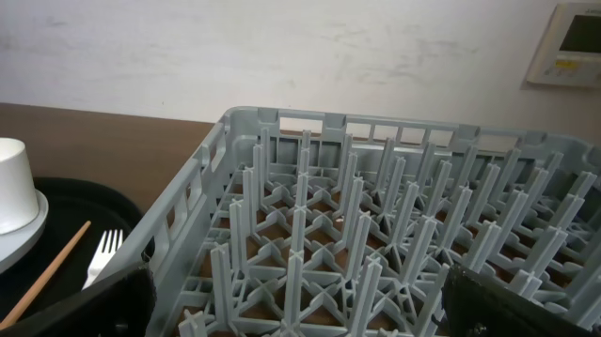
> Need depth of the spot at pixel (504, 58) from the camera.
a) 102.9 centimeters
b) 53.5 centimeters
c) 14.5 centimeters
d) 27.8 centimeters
b
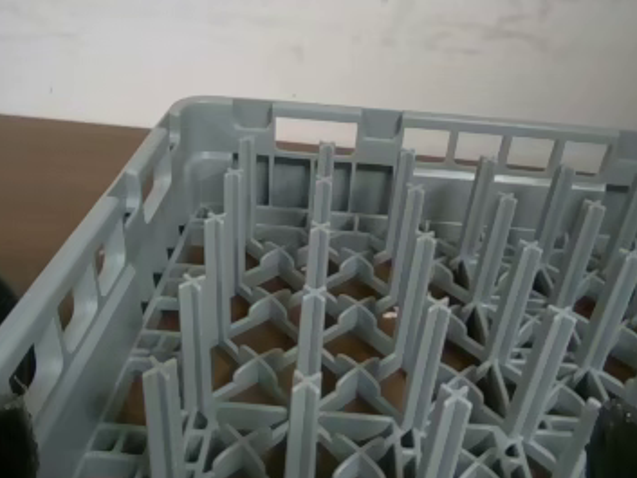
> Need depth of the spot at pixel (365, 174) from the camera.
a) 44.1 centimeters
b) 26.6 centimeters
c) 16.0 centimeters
a
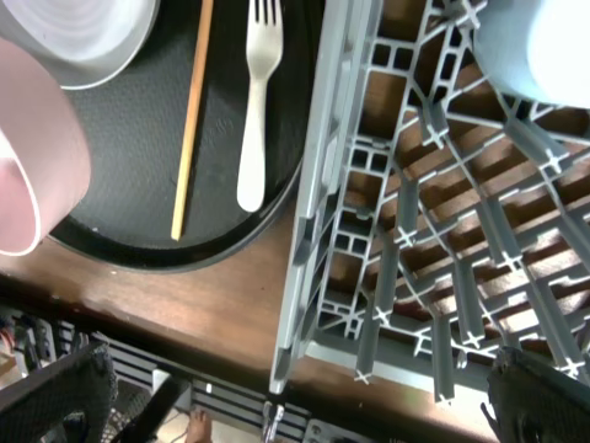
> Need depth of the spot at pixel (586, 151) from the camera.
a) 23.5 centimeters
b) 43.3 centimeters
a
